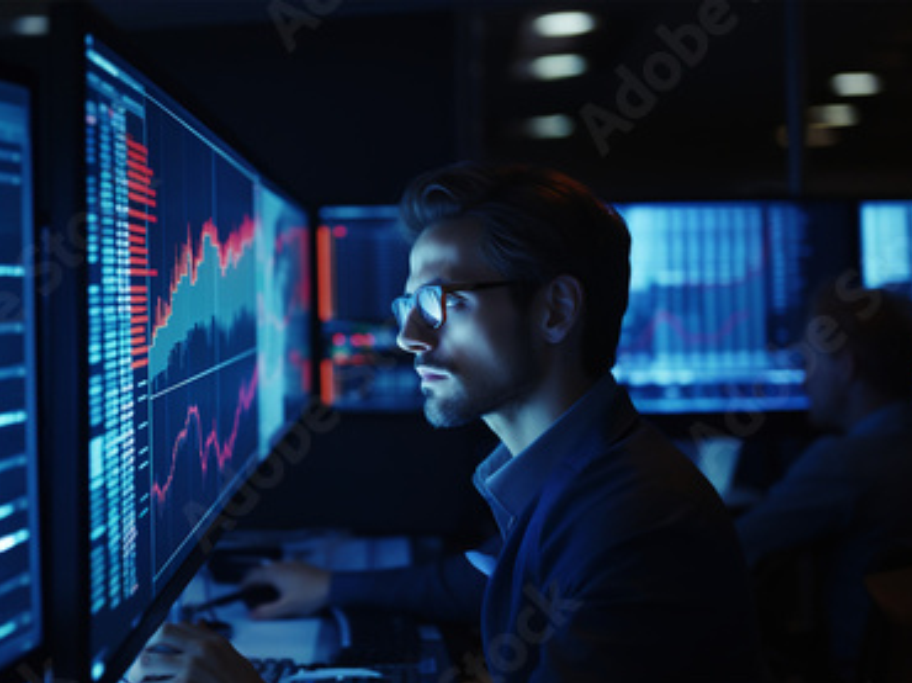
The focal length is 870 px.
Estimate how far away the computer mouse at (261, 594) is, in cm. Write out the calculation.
Edges: (241, 594), (281, 594)
Actual size ~ 8.1 cm
Size in pixels = 281 - 241 = 40 px
Depth = focal length * actual size / size in pixels = 870 * 8.1 / 40 = 176.2 cm
